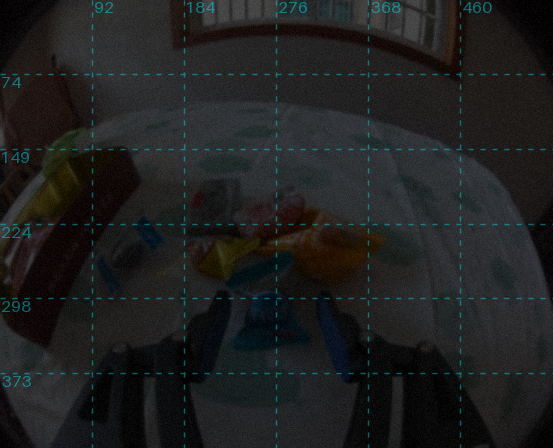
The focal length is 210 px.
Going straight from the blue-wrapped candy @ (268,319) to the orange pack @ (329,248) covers fifty-three millimetres.
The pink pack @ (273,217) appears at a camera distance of one hundred thirty-eight millimetres.
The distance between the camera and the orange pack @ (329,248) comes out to one hundred twenty-two millimetres.
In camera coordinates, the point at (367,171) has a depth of two hundred thirty-one millimetres.
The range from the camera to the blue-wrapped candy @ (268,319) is one hundred four millimetres.
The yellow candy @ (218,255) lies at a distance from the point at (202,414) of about ninety-nine millimetres.
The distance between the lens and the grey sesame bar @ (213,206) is one hundred fifty millimetres.
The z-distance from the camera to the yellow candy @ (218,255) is one hundred twenty-three millimetres.
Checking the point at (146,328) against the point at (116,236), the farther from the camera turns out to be the point at (116,236).
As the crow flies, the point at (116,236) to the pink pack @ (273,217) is one hundred fifty-six millimetres.
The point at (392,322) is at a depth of one hundred twenty millimetres.
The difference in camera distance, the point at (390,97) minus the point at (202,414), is six hundred fifty-five millimetres.
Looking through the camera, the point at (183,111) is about four hundred six millimetres away.
